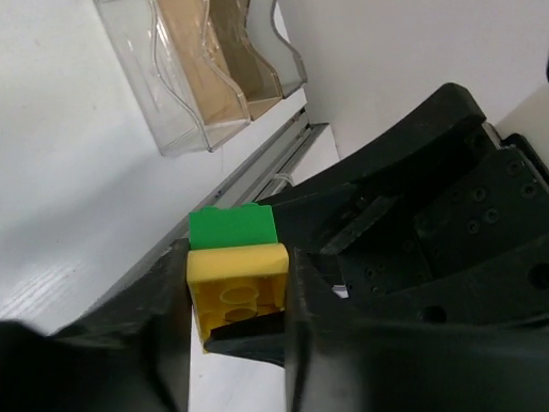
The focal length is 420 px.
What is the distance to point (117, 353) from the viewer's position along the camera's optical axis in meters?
0.064

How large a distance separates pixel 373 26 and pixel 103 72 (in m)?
0.442

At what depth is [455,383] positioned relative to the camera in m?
0.032

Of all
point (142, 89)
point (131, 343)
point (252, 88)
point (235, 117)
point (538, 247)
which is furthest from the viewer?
point (252, 88)

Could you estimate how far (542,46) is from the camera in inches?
22.32

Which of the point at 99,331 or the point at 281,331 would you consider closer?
the point at 99,331

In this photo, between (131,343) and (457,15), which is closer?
(131,343)

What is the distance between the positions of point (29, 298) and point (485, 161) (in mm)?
299

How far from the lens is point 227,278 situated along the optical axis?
4.96 inches

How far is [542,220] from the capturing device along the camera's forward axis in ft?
0.456

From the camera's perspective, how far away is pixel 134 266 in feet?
1.233

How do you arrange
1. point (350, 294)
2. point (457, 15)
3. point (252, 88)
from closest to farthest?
point (350, 294)
point (252, 88)
point (457, 15)

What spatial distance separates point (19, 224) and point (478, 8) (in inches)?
23.97

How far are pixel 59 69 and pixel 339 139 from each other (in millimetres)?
532

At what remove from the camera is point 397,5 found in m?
0.614

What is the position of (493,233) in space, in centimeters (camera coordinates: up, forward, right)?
(-1.0, 15.2, 7.8)

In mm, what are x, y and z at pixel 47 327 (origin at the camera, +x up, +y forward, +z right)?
(-90, 302, -168)

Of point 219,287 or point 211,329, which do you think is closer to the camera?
point 219,287

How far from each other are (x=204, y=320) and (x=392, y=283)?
3.41 inches

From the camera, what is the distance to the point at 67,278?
31.8 cm

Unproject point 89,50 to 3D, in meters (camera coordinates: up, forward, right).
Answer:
(0.131, 0.345, -0.156)

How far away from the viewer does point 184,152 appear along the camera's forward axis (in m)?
0.401

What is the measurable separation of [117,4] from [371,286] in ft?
1.027
